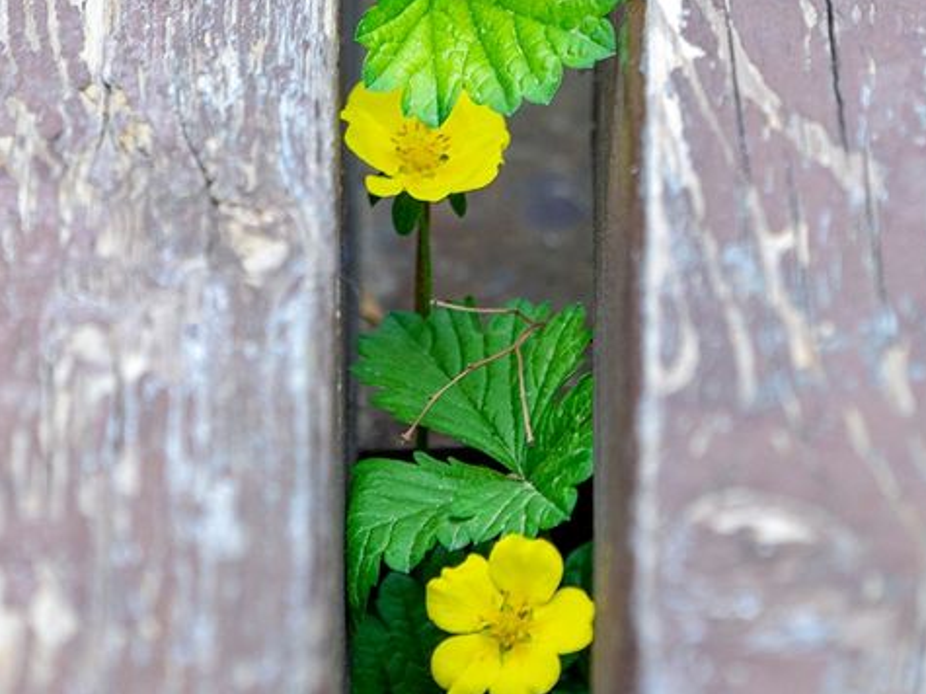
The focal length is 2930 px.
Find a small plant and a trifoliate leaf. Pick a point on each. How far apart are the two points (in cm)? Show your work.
Small plant: pixel (464, 373), depth: about 33.0 cm
Trifoliate leaf: pixel (480, 422), depth: about 32.6 cm
Difference in the image plane: about 0.5 cm
Depth difference = 33.0 - 32.6 = 0.4 cm
Distance = sqrt(difference in the image plane^2 + depth difference^2) = sqrt(0.5^2 + 0.4^2) = 0.6 cm
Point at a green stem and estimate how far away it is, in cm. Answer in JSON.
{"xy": [424, 285], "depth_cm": 33.9}
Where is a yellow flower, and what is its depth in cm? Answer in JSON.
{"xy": [505, 622], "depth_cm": 30.7}
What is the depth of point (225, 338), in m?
0.284
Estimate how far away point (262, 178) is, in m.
0.295
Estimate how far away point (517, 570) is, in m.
0.307
